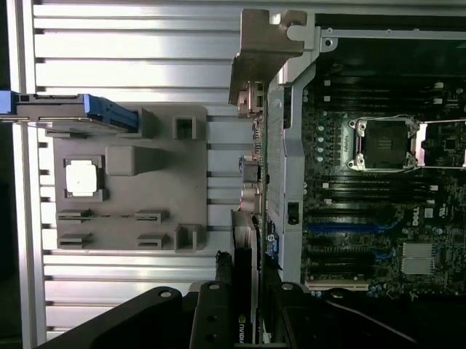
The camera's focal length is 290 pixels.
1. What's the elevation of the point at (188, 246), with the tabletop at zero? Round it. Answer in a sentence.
The point at (188, 246) is 3cm above the tabletop.
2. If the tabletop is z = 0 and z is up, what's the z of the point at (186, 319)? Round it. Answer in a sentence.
Relative to the tabletop, the height of the point at (186, 319) is 32cm.
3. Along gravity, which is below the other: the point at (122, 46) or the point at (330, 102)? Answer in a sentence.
Of the point at (122, 46) and the point at (330, 102), the point at (122, 46) is lower.
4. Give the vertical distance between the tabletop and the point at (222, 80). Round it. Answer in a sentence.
Relative to the tabletop, the height of the point at (222, 80) is 0cm.
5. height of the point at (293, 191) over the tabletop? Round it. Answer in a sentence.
Measured up from the tabletop, the point at (293, 191) is at 17cm.
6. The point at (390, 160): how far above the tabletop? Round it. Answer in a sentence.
Measured up from the tabletop, the point at (390, 160) is at 2cm.
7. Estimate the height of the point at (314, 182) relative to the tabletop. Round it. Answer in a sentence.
The point at (314, 182) is 2cm above the tabletop.
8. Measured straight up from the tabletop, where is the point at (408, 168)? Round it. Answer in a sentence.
The point at (408, 168) is 2cm above the tabletop.
